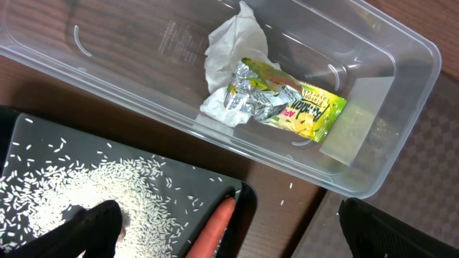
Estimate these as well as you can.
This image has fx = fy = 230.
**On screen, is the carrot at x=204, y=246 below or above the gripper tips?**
In the shot, the carrot at x=204, y=246 is below the gripper tips.

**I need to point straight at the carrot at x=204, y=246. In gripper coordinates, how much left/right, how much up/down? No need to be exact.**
The in-plane displacement from the gripper axis to the carrot at x=204, y=246 amounts to 3 centimeters to the left and 16 centimeters down.

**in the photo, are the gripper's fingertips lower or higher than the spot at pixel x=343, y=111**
In the photo, the gripper's fingertips appear lower than the spot at pixel x=343, y=111.

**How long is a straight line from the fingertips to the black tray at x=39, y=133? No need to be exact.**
25 centimeters.

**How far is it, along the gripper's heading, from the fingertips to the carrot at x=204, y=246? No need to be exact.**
Close to 10 centimeters.

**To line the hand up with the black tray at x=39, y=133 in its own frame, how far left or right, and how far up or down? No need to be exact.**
The alignment correction needed for the black tray at x=39, y=133 in the end effector's frame is 20 centimeters to the left and 4 centimeters down.

